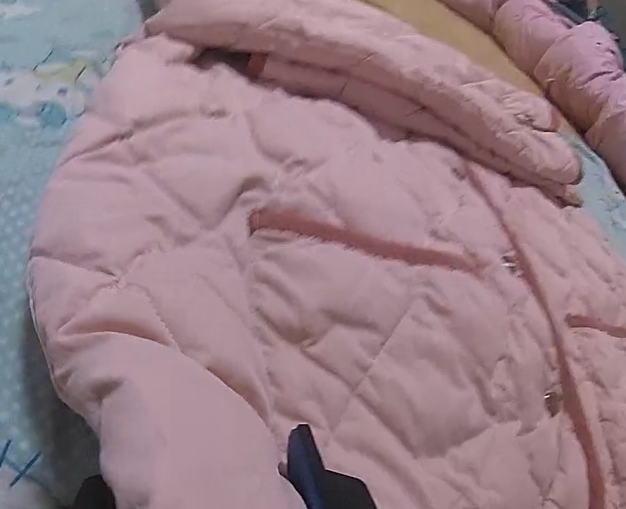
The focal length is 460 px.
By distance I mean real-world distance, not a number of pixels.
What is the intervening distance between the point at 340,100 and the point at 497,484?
0.289 m

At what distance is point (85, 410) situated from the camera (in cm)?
9.8

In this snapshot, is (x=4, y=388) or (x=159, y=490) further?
(x=4, y=388)

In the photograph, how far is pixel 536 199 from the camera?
0.421m

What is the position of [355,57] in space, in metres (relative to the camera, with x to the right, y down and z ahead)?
(0.037, -0.149, 0.326)

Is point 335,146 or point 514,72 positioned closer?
point 335,146

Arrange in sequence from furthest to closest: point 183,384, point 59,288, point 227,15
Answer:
1. point 227,15
2. point 59,288
3. point 183,384

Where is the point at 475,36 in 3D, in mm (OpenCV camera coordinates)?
(508, -658, 1209)

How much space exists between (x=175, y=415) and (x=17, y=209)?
15.2 cm

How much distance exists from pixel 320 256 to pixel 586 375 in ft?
0.720

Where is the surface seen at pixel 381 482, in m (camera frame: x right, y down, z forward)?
(0.028, 0.082, 0.154)

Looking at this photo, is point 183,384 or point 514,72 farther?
point 514,72

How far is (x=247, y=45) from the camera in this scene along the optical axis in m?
0.305

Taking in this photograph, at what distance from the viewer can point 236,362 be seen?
13.2 centimetres

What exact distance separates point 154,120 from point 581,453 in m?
0.303

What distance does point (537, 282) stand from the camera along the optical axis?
0.309m

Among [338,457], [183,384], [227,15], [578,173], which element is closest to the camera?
[183,384]

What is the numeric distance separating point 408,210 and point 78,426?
8.16 inches

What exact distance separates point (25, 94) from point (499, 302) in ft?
1.038

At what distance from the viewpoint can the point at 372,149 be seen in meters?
0.302

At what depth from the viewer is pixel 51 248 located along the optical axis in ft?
0.470

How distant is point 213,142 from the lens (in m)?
0.222

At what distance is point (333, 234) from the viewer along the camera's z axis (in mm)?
216
